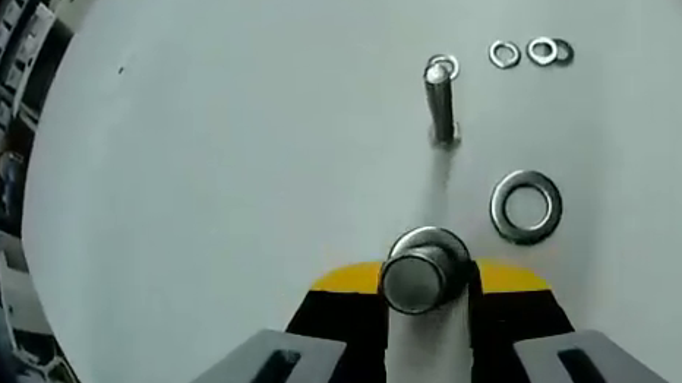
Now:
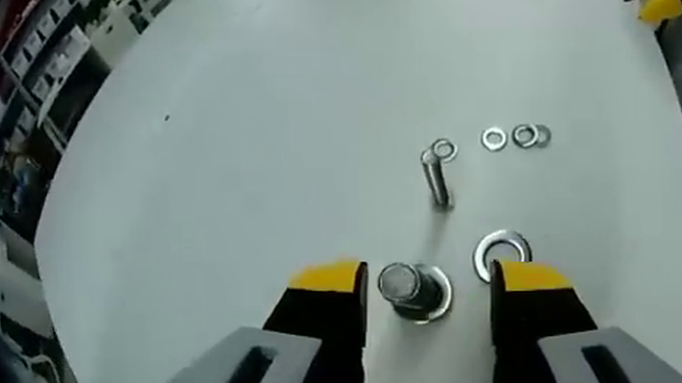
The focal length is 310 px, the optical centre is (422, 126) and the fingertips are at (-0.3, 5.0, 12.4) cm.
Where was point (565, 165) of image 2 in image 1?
[590, 88]
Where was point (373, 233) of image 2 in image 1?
[376, 183]
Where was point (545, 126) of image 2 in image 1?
[564, 41]
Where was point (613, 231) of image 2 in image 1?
[647, 170]
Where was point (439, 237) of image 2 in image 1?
[446, 180]
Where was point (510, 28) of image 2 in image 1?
out of view
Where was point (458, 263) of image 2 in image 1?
[472, 214]
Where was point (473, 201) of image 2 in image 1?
[484, 130]
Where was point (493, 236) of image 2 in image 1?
[513, 178]
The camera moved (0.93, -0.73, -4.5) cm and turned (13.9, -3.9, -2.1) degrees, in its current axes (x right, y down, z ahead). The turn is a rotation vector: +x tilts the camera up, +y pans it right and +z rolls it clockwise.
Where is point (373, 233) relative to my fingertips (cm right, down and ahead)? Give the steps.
Match in image 1: (376, 183)
Lens distortion: too large to triangulate
Depth by eye ~ 19.6 cm
Right of the camera ~ -3.3 cm
Down from the camera ~ 7.1 cm
From the fingertips = (right, down, depth) - fingertips = (-3.3, 7.1, 19.6) - (-0.3, 5.0, 12.4) = (-3.0, 2.1, 7.2) cm
Between the fingers? no
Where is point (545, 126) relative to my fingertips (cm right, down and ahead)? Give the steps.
Match in image 1: (564, 41)
Lens distortion: too large to triangulate
Depth by eye ~ 22.2 cm
Right of the camera ~ 9.2 cm
Down from the camera ~ 0.0 cm
From the fingertips = (right, down, depth) - fingertips = (9.2, 0.0, 22.2) - (-0.3, 5.0, 12.4) = (9.5, -5.0, 9.8) cm
Between the fingers? no
